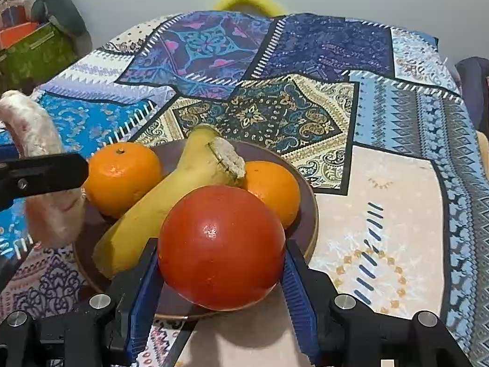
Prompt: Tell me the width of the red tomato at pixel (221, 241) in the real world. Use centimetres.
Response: about 4.7 centimetres

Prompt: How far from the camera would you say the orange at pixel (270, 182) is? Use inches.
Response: about 7.4 inches

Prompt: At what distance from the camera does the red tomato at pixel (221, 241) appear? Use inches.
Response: about 3.7 inches

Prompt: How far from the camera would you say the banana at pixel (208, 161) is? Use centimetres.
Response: about 16.4 centimetres

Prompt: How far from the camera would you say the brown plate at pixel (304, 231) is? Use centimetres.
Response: about 19.6 centimetres

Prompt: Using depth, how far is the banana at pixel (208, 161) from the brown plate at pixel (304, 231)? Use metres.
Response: about 0.088 metres

